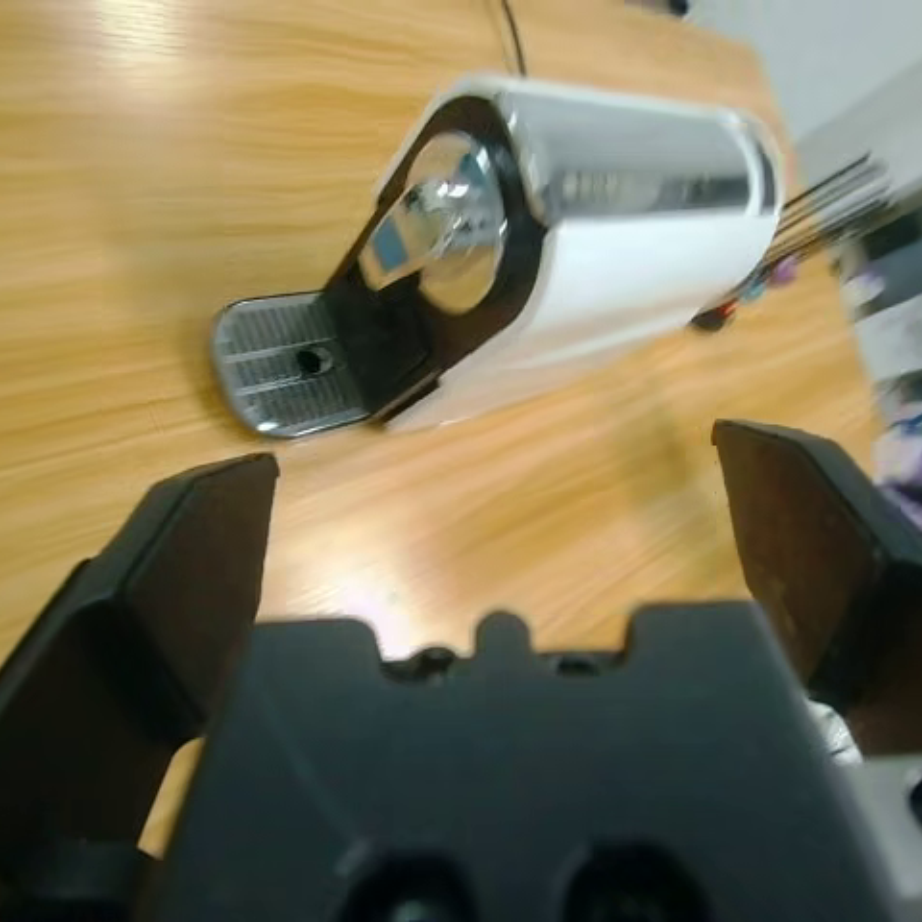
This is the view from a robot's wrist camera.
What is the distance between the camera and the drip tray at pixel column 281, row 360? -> 13.1 inches.
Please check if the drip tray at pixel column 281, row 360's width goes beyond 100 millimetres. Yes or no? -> No
